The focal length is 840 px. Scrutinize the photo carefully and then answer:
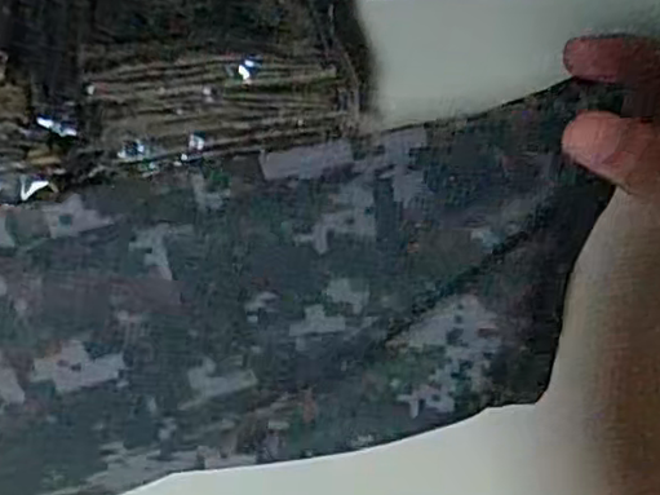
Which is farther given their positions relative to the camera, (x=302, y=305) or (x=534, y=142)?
(x=302, y=305)

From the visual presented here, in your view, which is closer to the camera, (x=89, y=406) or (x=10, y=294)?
(x=10, y=294)

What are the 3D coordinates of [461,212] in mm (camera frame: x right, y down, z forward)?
(44, -12, 277)

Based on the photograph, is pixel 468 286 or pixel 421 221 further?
pixel 468 286

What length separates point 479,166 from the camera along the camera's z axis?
266 mm

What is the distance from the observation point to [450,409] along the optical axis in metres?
0.360

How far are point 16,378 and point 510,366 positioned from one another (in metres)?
0.187

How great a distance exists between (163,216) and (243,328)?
57 millimetres

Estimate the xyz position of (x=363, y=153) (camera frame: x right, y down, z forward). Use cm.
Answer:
(1.0, -2.8, 25.1)

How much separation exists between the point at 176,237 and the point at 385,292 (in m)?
0.075

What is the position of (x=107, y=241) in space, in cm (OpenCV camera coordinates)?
(-6.4, -0.2, 25.5)

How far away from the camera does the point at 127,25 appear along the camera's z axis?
431mm

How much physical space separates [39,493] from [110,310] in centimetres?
10.1

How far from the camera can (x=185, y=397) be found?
30.9cm

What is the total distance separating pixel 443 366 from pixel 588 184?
0.370 ft

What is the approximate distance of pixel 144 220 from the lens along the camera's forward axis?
254 millimetres

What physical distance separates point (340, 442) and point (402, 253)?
5.07 inches

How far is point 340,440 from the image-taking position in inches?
14.85

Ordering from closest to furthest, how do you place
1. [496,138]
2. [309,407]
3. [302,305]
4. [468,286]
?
[496,138] → [302,305] → [468,286] → [309,407]

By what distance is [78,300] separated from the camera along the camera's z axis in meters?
0.271

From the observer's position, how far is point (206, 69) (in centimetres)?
41.1

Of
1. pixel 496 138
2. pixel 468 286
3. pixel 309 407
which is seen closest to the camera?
pixel 496 138

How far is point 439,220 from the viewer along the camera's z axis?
10.95 inches
